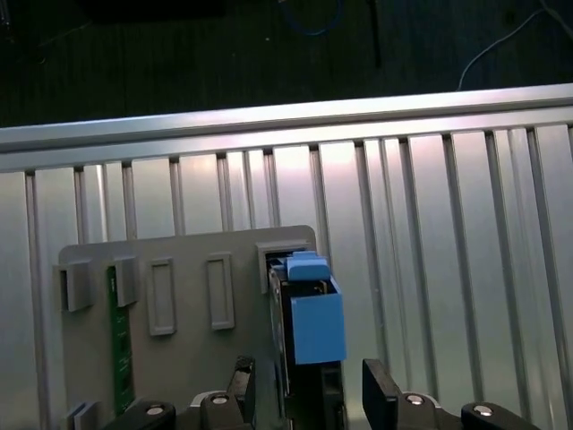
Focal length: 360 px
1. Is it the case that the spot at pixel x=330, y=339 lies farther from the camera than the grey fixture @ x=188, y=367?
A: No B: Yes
A: No
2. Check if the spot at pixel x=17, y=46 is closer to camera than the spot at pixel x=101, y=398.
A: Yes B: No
B: No
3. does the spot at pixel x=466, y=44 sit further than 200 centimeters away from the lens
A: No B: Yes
A: No
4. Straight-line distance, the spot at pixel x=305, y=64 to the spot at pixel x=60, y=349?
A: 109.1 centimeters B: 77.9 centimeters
A: 109.1 centimeters
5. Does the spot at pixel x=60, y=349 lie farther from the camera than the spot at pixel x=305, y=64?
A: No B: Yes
A: No
